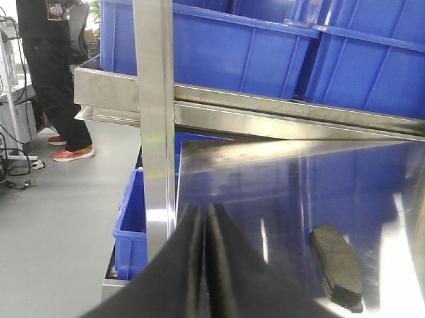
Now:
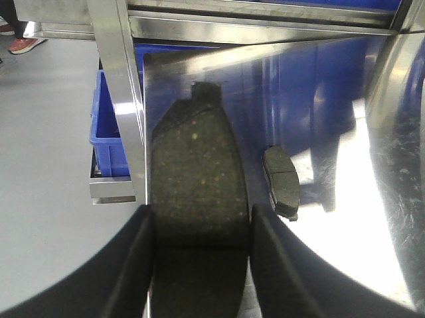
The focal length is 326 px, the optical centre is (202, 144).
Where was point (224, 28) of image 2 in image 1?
[262, 121]
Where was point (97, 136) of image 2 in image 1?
[121, 229]
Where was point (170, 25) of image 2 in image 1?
[211, 115]
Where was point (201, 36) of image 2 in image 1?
[240, 127]
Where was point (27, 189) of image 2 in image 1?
[34, 293]
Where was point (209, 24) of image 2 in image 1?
[248, 117]
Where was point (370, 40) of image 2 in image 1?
[413, 143]
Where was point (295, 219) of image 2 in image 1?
[360, 310]
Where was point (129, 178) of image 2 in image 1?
hidden
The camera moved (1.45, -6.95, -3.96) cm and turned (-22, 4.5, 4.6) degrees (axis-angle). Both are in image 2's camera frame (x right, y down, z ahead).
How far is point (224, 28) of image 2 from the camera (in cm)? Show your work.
Same point in image 1: (262, 121)
Lens distortion: small
Corrected for the turn = (262, 121) rotated by (22, -4.5, -4.6) degrees = (233, -18)
Parallax in y = -18 - 28 = -46 px
Pixels from centre = -18 - 144 = -162 px
Depth = (focal length × move down - pixels from centre × move ahead) / parallax = (326 × (-6.95) - (-162) × (-3.96)) / (-46) = (-2265.7 - 641.52) / (-46) = -2907.22 / (-46) = 63.2 cm
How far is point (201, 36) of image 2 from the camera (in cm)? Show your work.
Same point in image 1: (240, 127)
Lens distortion: small
Corrected for the turn = (240, 127) rotated by (22, -4.5, -4.6) degrees = (209, -10)
Parallax in y = -10 - 36 = -46 px
Pixels from centre = -10 - 144 = -154 px
Depth = (focal length × move down - pixels from centre × move ahead) / parallax = (326 × (-6.95) - (-154) × (-3.96)) / (-46) = (-2265.7 - 609.84) / (-46) = -2875.54 / (-46) = 62.5 cm
